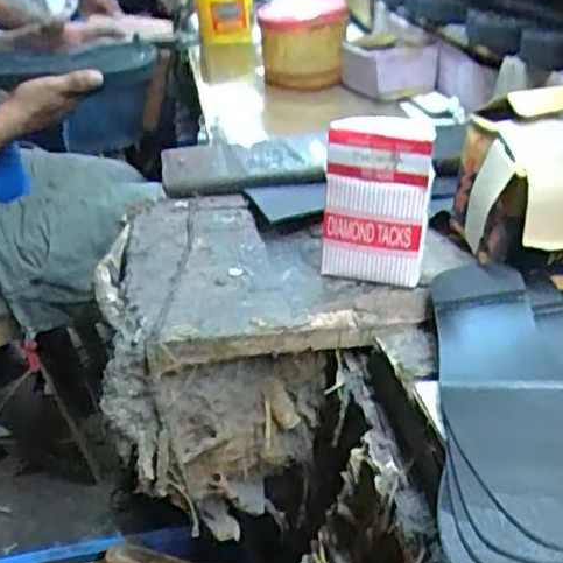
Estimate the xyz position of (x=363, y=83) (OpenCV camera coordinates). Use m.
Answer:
(0.103, -0.250, 0.867)

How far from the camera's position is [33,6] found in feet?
5.124

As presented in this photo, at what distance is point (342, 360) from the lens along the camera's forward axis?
48.6cm

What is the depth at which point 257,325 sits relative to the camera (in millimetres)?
468

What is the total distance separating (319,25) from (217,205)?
34.2cm

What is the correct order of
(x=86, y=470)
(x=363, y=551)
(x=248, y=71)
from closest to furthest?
1. (x=363, y=551)
2. (x=248, y=71)
3. (x=86, y=470)

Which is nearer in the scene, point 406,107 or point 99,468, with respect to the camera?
point 406,107

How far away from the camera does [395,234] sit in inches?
19.31

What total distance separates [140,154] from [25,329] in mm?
936

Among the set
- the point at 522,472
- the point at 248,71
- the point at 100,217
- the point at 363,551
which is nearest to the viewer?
the point at 522,472

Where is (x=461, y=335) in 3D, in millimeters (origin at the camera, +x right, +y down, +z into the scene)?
(113, 34, 432)

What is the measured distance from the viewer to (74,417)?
3.914 ft

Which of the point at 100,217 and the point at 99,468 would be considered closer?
the point at 100,217

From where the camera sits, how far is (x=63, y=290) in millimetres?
947

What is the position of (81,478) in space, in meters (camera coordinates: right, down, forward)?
(-0.364, 0.358, 1.238)

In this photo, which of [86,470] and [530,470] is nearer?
[530,470]

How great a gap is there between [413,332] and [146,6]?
6.801 ft

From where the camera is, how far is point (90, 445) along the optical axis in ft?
4.001

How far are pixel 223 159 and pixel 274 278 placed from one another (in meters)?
0.204

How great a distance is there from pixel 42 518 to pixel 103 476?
120mm

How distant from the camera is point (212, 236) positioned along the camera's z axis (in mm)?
587

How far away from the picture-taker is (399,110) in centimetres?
87.0

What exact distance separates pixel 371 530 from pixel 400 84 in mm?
586
